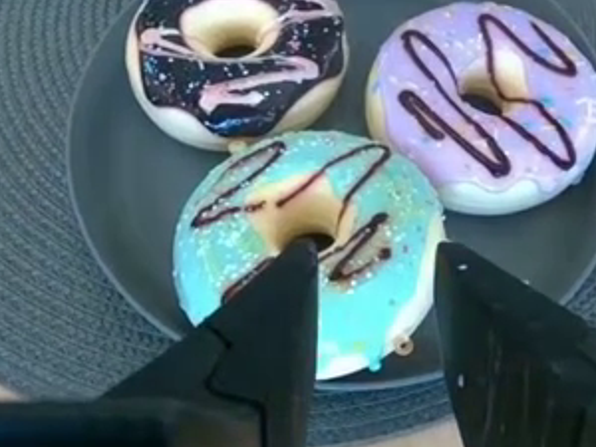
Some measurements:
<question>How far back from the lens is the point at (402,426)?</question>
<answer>The depth is 0.203 meters.</answer>
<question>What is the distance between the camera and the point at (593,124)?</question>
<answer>It's 0.210 meters away.</answer>
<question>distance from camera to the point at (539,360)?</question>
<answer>About 0.067 meters from the camera.</answer>
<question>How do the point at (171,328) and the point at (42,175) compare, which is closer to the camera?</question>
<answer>The point at (171,328), it seems.</answer>
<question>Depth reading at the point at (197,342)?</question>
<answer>Its depth is about 0.071 meters.</answer>
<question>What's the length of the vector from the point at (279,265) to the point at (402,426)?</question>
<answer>The distance is about 0.127 meters.</answer>
